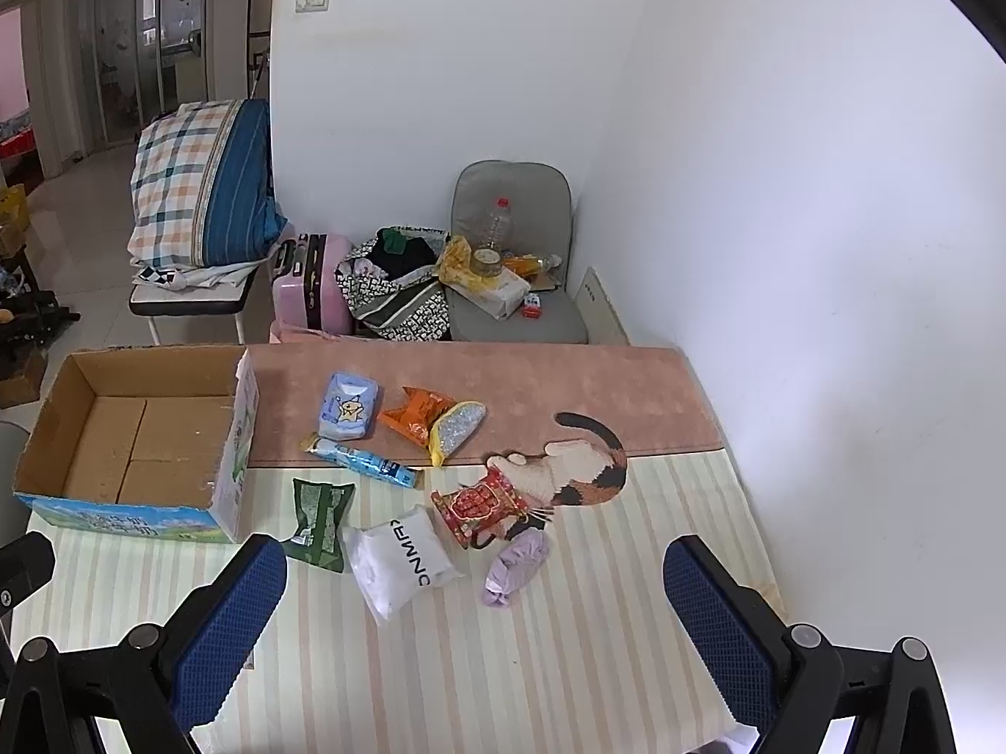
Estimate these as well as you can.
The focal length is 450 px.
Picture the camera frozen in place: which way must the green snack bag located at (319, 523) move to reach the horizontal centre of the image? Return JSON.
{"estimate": "right"}
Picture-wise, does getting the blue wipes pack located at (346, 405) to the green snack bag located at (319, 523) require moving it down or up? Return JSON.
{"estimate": "down"}
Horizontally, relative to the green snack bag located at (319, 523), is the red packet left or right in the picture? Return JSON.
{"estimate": "right"}
